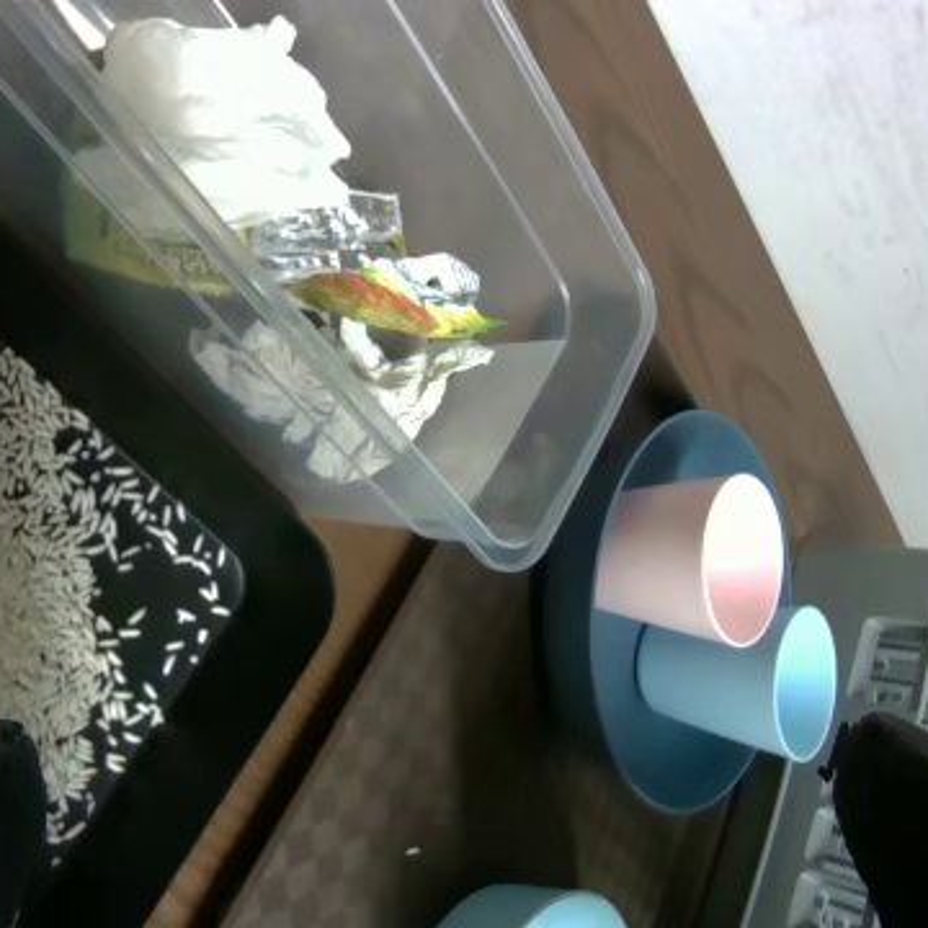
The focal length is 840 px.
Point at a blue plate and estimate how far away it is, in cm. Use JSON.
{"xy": [679, 764], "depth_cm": 44.5}
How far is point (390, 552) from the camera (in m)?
0.347
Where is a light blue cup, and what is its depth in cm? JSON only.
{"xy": [754, 694], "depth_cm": 39.7}
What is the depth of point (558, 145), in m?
0.275
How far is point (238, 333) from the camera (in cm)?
23.1
